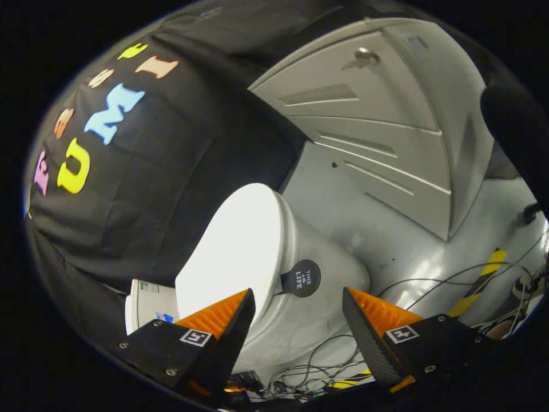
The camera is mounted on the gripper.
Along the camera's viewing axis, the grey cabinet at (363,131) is 0.22 m out.
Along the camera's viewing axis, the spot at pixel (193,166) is 0.90 m out.
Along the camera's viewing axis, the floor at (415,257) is 0.38 m out.
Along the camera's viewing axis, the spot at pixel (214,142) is 0.91 m out.
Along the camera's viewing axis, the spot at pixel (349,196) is 0.66 m out.
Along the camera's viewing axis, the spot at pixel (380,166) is 0.30 m out.
